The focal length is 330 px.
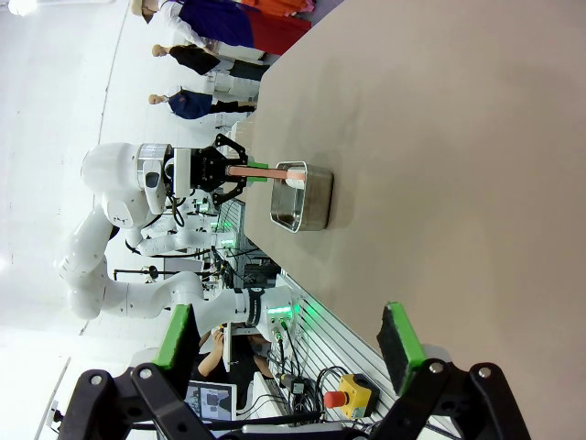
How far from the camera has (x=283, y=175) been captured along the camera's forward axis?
62.1cm

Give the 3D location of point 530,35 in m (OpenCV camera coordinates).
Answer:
(0.220, -0.178, 0.214)

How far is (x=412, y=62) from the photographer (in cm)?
38.4

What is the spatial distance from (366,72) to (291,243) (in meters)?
0.405

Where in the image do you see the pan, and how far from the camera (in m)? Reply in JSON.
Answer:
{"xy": [307, 197], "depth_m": 0.549}

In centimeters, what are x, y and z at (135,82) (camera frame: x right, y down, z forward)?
(-194.1, -177.4, 350.3)

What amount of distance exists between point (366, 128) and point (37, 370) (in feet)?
14.479

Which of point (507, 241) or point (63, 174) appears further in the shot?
point (63, 174)

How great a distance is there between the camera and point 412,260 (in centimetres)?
37.7

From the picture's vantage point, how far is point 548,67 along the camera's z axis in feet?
0.666

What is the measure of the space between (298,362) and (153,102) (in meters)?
3.579

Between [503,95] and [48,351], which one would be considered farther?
[48,351]

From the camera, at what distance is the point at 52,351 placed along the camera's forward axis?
3304 millimetres

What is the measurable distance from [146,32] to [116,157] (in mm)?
4003

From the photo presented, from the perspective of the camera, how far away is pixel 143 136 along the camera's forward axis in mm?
3685

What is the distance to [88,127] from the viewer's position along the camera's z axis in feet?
11.204

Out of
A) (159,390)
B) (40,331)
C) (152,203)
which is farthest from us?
(40,331)

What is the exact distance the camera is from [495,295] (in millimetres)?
261
